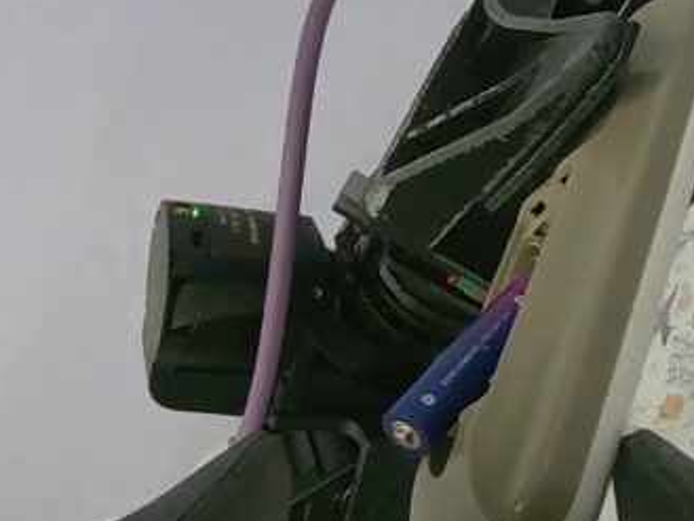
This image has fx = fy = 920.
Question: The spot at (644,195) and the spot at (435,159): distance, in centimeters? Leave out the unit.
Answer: 6

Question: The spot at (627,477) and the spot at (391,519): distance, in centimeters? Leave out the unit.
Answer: 23

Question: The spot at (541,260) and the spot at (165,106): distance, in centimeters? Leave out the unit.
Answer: 59

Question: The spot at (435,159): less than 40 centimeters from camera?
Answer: yes

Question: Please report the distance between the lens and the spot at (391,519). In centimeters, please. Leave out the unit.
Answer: 35

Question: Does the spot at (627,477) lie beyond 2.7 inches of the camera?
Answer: yes

